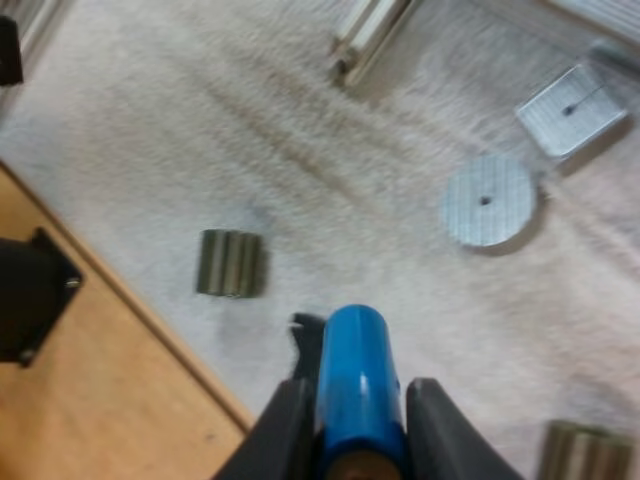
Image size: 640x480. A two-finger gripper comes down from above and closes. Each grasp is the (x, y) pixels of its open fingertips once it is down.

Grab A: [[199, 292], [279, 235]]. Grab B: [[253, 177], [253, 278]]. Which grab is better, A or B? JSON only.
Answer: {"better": "A", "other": "finger_hits_object"}

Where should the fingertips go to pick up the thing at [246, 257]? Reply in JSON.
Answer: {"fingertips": [[232, 313], [242, 220]]}

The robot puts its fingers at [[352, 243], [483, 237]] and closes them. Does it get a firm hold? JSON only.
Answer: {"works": false, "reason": "finger_hits_object"}

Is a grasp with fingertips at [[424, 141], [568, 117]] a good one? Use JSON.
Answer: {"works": false, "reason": "misses"}

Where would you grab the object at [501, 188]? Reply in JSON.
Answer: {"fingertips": [[483, 142], [509, 284]]}

